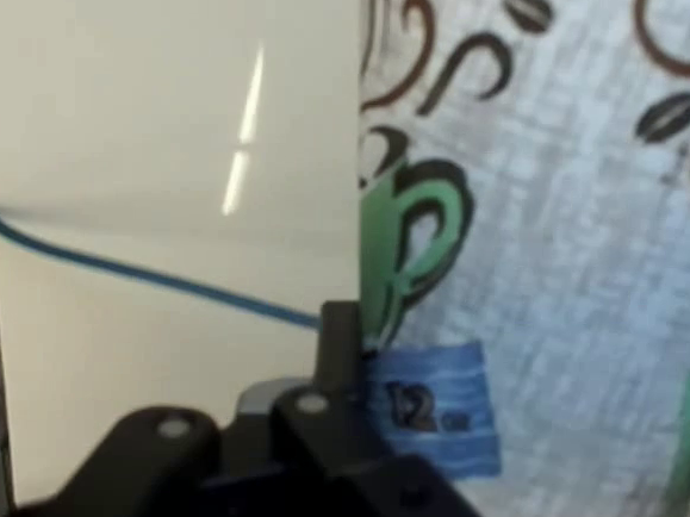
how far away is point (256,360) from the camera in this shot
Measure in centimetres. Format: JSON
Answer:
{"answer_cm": 71.7}
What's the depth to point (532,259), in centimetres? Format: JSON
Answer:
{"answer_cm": 12.9}
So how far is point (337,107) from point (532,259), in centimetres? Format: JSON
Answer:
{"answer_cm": 38.7}
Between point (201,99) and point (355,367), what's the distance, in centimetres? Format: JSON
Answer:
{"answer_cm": 38.6}
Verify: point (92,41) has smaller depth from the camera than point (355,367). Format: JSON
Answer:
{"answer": false}
